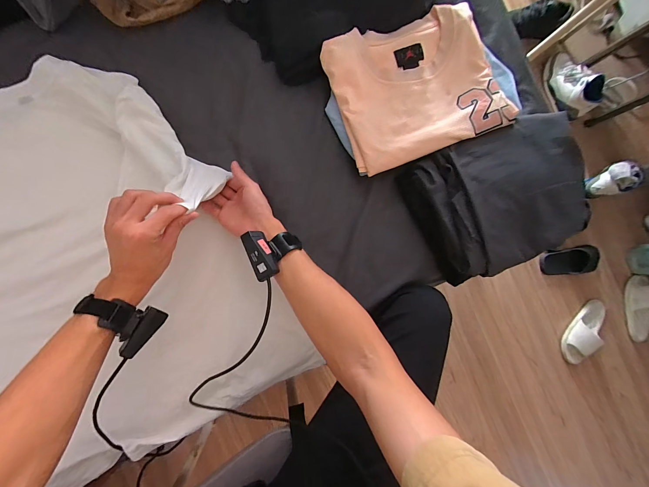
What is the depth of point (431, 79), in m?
0.53
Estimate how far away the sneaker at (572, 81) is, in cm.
112.6
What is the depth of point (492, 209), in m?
0.53
